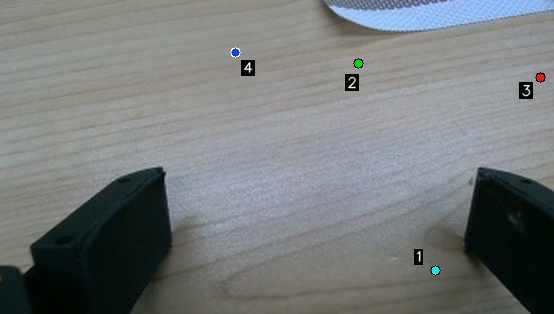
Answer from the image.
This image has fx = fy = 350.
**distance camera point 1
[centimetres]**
9.5 cm from the camera.

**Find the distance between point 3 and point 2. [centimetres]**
6.8 cm

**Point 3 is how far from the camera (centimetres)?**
It's about 12.7 cm away.

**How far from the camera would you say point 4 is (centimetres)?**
Estimated at 13.5 cm.

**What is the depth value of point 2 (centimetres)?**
13.1 cm.

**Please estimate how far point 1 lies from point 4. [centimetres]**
I get 10.2 cm.

